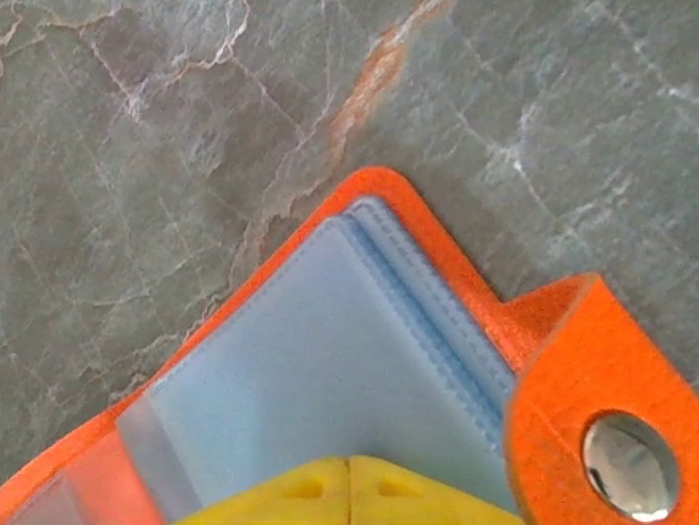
<question>What's the length of the vector from the card holder at 301,357 to the spot at pixel 220,209? (in mm) Reply in plain English.</question>
<answer>The segment joining the card holder at 301,357 and the spot at pixel 220,209 has a length of 33 millimeters.</answer>
<question>What's the length of the vector from the spot at pixel 89,11 to the spot at pixel 11,447? (in mm) Reply in plain English.</question>
<answer>The segment joining the spot at pixel 89,11 and the spot at pixel 11,447 has a length of 107 millimeters.</answer>
<question>What's the length of the vector from the spot at pixel 102,521 to the spot at pixel 467,239? (in mm) Reply in plain English.</question>
<answer>The segment joining the spot at pixel 102,521 and the spot at pixel 467,239 has a length of 98 millimeters.</answer>
<question>What's the length of the vector from the spot at pixel 413,34 to the spot at pixel 293,490? (in mm) Reply in plain English.</question>
<answer>The segment joining the spot at pixel 413,34 and the spot at pixel 293,490 has a length of 66 millimeters.</answer>
